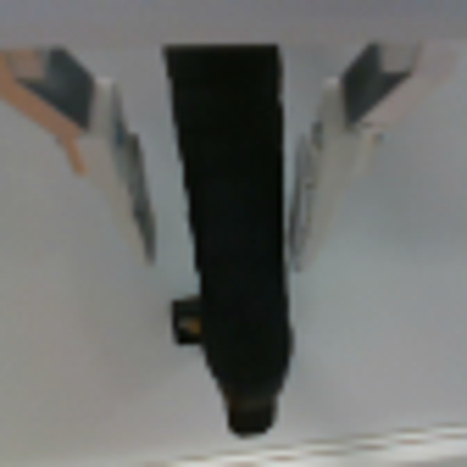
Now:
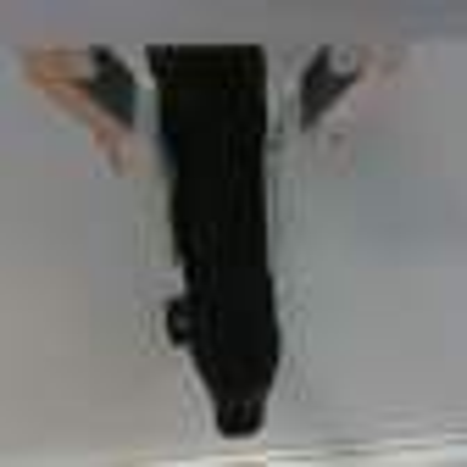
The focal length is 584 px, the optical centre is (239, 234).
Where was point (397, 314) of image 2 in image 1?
[329, 317]
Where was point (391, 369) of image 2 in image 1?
[327, 372]
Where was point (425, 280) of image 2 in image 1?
[356, 283]
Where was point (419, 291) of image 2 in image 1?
[351, 294]
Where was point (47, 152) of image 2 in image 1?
out of view
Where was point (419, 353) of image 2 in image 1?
[353, 355]
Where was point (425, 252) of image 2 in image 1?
[354, 256]
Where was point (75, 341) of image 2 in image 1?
out of view
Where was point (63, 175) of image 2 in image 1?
out of view
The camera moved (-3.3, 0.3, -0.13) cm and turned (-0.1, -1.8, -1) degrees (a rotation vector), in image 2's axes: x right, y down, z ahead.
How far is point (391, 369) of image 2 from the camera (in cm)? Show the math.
Same point in image 1: (327, 372)
Lens distortion: small
Corrected for the turn = (327, 372) rotated by (0.1, 1.8, 1) degrees = (343, 373)
Parallax in x = 343 − 391 = -48 px
Pixels from centre = 343 − 239 = 104 px
Depth = (focal length × move right − pixels from centre × move ahead) ÷ parallax = (584 × (-3.3) − 104 × (-0.13)) ÷ (-48) = (-1927.2 − (-13.52)) ÷ (-48) = -1913.68 ÷ (-48) = 39.9 cm
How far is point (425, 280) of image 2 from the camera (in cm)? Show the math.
Same point in image 1: (356, 283)
Lens distortion: small
Corrected for the turn = (356, 283) rotated by (0.1, 1.8, 1) degrees = (374, 285)
Parallax in x = 374 − 425 = -51 px
Pixels from centre = 374 − 239 = 135 px
Depth = (focal length × move right − pixels from centre × move ahead) ÷ parallax = (584 × (-3.3) − 135 × (-0.13)) ÷ (-51) = (-1927.2 − (-17.55)) ÷ (-51) = -1909.65 ÷ (-51) = 37.4 cm
